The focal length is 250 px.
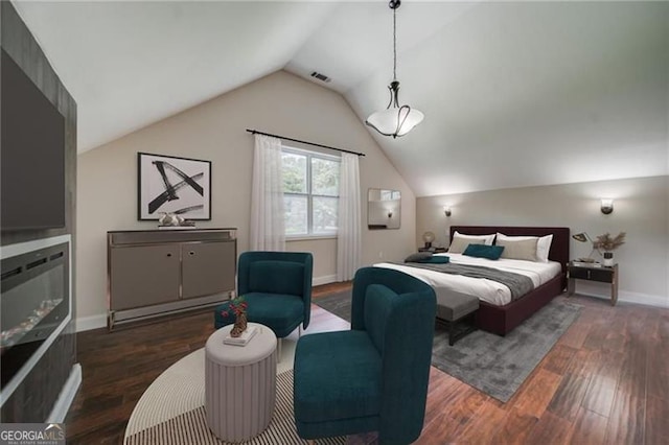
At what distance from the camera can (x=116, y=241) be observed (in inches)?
103

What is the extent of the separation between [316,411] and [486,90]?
14.0ft

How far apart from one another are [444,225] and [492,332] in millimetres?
3483

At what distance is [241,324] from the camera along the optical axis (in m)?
1.53

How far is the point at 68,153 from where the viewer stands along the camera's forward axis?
166cm

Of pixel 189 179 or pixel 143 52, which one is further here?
pixel 189 179

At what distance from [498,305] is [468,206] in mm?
3242

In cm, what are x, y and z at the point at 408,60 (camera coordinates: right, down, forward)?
(108, -239, 370)

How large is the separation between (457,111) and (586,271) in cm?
304

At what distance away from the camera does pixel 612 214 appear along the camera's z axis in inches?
150

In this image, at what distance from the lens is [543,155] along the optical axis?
3.97m

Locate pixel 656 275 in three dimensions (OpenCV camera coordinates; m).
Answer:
(4.45, 0.73, 3.47)

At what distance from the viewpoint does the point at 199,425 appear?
1.46 meters

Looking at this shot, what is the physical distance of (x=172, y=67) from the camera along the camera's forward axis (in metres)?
2.10

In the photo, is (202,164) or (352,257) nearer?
(202,164)

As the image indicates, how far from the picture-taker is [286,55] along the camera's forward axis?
346 cm

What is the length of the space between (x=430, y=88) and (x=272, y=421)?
14.6 feet

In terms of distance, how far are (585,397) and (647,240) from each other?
3.40 m

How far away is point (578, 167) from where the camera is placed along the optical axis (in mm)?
3887

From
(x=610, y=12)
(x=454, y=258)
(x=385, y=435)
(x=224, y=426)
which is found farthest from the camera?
(x=454, y=258)

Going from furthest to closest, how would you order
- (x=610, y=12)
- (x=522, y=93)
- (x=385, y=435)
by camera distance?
(x=522, y=93)
(x=610, y=12)
(x=385, y=435)

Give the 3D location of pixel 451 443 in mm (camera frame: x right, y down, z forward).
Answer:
(629, 1193, 1356)

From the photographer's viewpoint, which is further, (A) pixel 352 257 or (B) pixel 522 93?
(A) pixel 352 257
